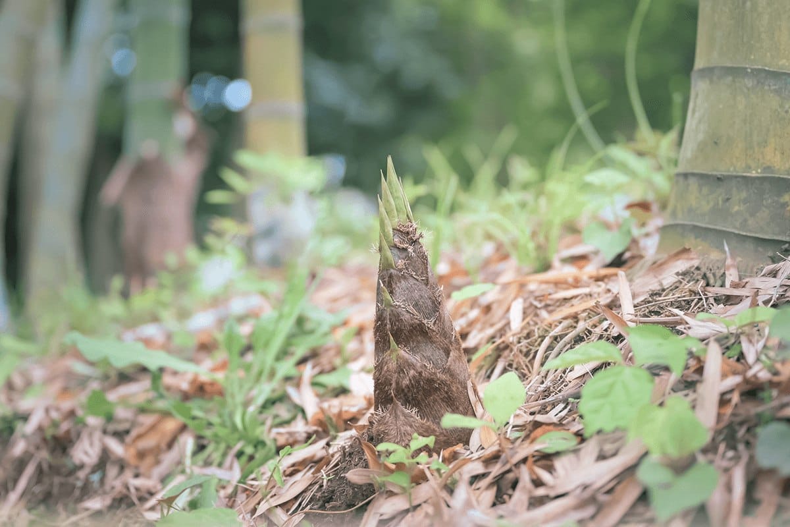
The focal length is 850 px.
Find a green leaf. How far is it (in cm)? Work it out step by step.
Location: (128, 355)
Edge pixels: (63, 340), (212, 375)
Span in the image = √((212 − 63)² + (375 − 340)²) = 153 px
Physical span ≈ 13.0 cm
Distance from the camera = focal length × physical span ÷ span in the image = 850 × 13.0 ÷ 153 = 72.2 cm
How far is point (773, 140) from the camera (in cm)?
60.4
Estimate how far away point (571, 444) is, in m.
0.515
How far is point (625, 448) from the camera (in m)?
0.497
